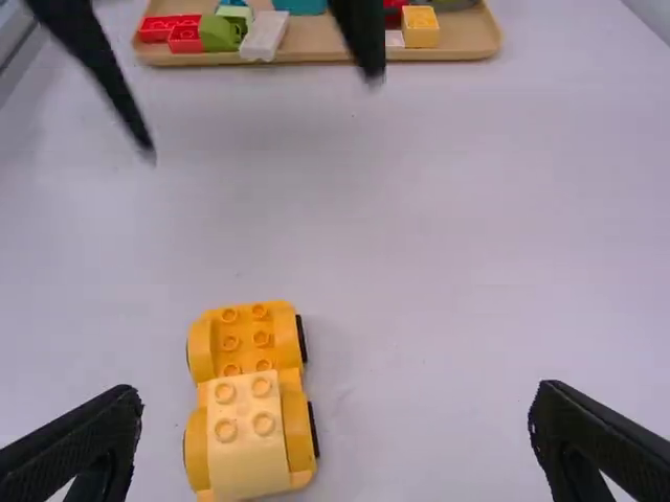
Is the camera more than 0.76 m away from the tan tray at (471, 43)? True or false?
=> false
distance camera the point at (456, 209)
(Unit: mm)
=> I'd estimate 297 mm.
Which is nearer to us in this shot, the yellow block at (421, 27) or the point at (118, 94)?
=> That would be the point at (118, 94).
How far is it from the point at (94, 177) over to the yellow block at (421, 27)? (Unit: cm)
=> Just about 32.7 cm.
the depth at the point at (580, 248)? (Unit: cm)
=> Looks like 27.6 cm.
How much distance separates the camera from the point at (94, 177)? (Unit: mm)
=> It's about 317 mm away.
